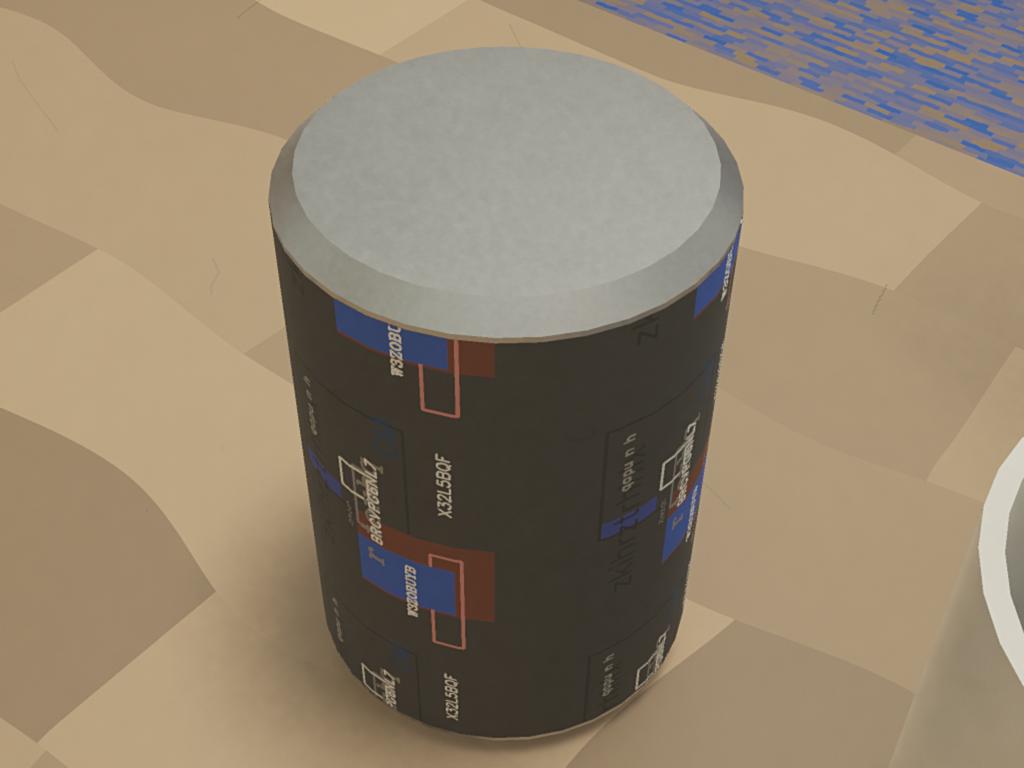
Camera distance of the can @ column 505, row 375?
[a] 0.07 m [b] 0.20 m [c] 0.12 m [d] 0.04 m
b
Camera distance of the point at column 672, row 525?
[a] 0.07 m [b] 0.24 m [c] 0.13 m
b
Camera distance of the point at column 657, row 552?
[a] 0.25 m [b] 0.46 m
a
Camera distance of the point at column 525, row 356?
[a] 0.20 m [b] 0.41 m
a
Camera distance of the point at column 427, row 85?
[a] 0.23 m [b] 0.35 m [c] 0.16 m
a
